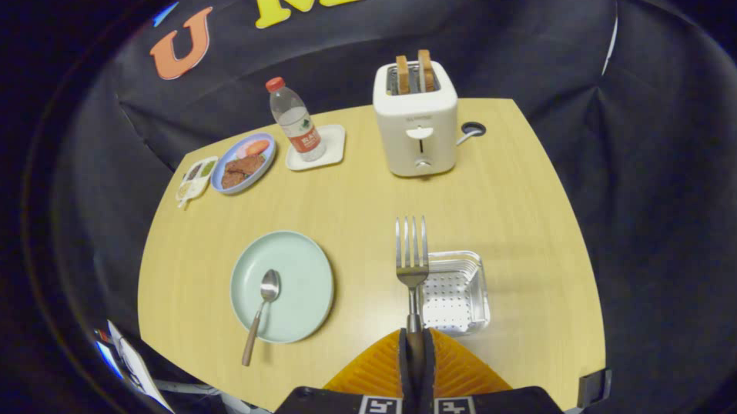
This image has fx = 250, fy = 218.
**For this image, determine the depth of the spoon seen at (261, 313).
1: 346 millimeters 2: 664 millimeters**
1: 346 millimeters

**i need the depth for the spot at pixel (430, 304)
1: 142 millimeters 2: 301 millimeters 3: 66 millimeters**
2: 301 millimeters

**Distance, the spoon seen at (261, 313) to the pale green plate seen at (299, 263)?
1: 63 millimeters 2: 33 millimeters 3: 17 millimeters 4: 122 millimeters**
4: 122 millimeters

